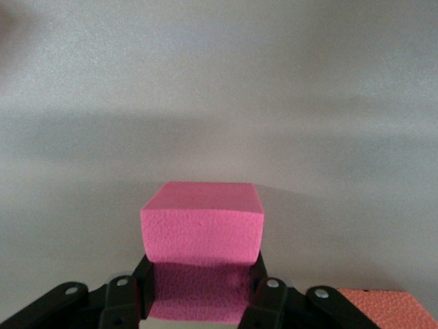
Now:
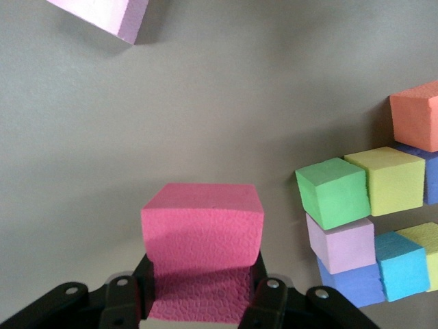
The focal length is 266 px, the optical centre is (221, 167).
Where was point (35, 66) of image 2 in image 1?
out of view
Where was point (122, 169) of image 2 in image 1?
out of view
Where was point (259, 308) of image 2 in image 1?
on the gripper
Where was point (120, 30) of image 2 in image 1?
out of view
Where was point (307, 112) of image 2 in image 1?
hidden
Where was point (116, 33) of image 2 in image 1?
out of view
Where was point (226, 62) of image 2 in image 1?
[80, 156]
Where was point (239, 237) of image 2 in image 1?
moved
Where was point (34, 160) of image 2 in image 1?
out of view
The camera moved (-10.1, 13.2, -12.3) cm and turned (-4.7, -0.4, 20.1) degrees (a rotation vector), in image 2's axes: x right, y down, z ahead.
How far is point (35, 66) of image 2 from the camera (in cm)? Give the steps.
Same point in image 1: out of view, so can't triangulate
Estimated depth ≈ 29.1 cm
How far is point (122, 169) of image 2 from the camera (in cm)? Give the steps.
Same point in image 1: out of view, so can't triangulate
Estimated depth ≈ 33.3 cm
